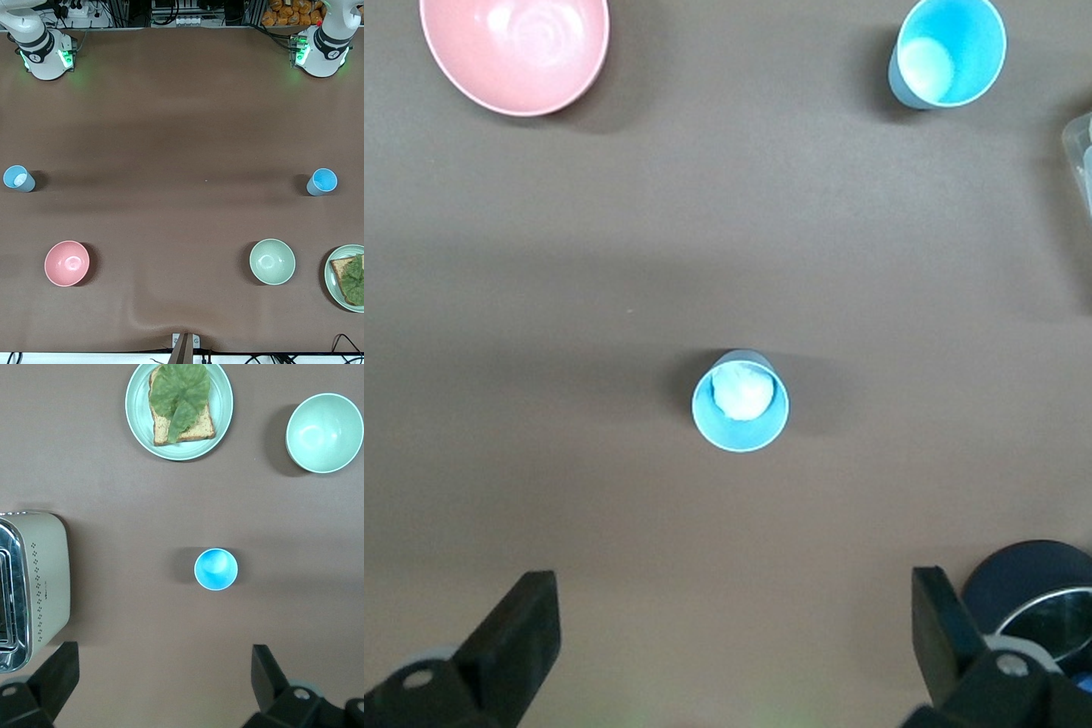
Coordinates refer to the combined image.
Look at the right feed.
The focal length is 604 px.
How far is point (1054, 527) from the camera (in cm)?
59.9
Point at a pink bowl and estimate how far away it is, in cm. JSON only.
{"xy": [514, 41], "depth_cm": 46.7}
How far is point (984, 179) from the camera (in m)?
0.511
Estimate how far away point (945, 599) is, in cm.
12.9
